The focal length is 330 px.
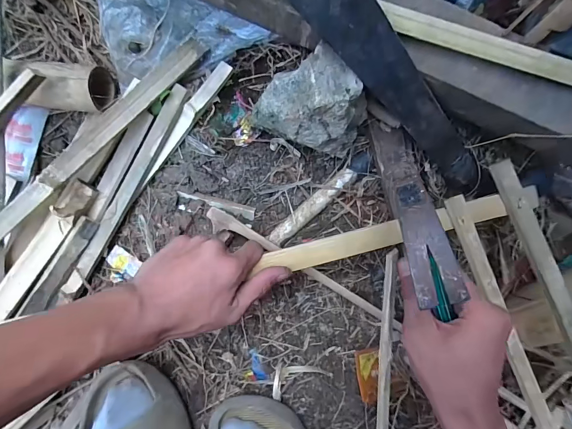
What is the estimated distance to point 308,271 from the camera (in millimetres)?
368

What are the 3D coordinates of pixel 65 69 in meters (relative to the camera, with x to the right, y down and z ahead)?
(-0.213, -0.140, 0.322)

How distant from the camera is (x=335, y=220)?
1.287 ft

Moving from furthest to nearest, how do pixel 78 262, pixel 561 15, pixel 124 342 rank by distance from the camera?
1. pixel 78 262
2. pixel 561 15
3. pixel 124 342

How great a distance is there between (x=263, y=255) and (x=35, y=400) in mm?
188

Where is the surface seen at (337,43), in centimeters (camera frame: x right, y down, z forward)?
(4.1, -13.6, 26.5)

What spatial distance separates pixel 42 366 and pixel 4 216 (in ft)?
0.705

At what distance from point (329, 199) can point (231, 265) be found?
15.3 cm

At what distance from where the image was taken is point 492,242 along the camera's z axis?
16.34 inches

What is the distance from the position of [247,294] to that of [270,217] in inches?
4.36

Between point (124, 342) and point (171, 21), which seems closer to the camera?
point (124, 342)

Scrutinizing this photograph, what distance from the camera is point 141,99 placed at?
0.331 metres

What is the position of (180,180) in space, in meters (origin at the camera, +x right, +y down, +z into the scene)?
(-0.117, -0.038, 0.371)

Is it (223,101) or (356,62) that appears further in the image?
(223,101)

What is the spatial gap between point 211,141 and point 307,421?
1.133 ft

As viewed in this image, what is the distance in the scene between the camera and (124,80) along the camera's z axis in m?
0.352

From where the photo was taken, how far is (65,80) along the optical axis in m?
0.315

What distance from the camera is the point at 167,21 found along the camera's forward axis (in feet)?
1.112

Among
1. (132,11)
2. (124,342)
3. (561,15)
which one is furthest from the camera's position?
(132,11)

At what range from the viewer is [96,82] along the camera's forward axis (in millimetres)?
326

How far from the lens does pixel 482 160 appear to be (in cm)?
40.6

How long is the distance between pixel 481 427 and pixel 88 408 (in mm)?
380

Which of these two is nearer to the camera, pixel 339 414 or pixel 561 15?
pixel 561 15
